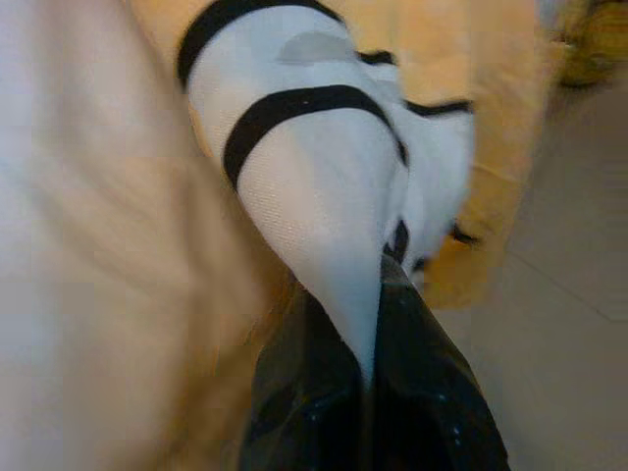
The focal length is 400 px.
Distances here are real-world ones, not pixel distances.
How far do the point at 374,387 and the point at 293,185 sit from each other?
3.4 centimetres

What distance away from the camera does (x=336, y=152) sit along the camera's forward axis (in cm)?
7.0

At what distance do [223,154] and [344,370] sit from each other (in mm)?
44

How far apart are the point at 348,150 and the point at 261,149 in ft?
0.051

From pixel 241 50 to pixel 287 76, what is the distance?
0.011 m

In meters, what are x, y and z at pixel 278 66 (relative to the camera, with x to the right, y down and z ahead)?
(-0.008, -0.034, 0.080)

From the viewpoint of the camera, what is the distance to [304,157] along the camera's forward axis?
0.068 meters

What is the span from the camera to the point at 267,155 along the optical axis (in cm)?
7.0

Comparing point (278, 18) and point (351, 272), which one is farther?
point (278, 18)

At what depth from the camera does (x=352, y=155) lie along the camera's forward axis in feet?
0.236

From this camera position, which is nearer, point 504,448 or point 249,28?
point 504,448

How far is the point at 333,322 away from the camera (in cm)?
6.3

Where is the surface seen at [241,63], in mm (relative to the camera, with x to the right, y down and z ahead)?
(-15, -34, 79)

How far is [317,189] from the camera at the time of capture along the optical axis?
0.214 ft

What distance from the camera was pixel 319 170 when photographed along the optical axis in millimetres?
67

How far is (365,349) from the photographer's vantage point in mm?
63

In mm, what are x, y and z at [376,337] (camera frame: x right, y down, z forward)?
(9, 16, 63)

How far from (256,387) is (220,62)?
0.061 meters

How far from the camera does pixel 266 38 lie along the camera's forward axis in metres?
0.083

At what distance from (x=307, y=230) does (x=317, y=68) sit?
3.9 centimetres
